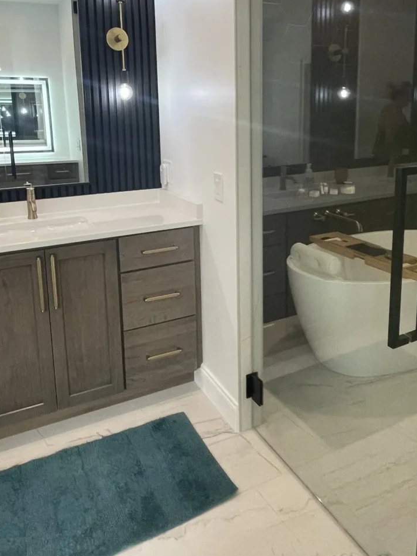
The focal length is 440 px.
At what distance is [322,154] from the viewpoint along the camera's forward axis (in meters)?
2.18

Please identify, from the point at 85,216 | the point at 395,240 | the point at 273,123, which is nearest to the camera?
the point at 395,240

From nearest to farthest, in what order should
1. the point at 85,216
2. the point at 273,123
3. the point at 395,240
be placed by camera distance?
the point at 395,240 < the point at 273,123 < the point at 85,216

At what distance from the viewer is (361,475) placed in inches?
76.9

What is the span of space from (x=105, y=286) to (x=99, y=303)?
0.27 feet

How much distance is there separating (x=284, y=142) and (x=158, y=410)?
1.52 m

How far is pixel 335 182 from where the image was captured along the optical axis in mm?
2199

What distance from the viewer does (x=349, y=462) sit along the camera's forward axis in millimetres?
2037

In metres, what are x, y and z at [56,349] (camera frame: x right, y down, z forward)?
(-0.70, 0.29, 2.19)

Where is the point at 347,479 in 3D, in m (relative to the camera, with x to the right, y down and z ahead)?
(0.57, 0.77, 1.97)

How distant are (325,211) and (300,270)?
33 centimetres

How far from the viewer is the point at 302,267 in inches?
91.2

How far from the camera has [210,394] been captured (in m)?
2.54

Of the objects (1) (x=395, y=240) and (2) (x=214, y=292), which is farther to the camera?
(2) (x=214, y=292)

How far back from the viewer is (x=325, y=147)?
85.6 inches

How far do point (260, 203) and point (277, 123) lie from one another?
390 mm

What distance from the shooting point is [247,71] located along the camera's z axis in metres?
1.76

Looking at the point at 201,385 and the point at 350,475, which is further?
the point at 201,385

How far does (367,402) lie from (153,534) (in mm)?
1083

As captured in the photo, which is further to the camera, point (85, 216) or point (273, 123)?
point (85, 216)

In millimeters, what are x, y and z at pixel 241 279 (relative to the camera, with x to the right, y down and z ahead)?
(154, -20, 2061)

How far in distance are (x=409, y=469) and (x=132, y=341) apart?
1.31 metres

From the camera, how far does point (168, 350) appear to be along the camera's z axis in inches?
96.7
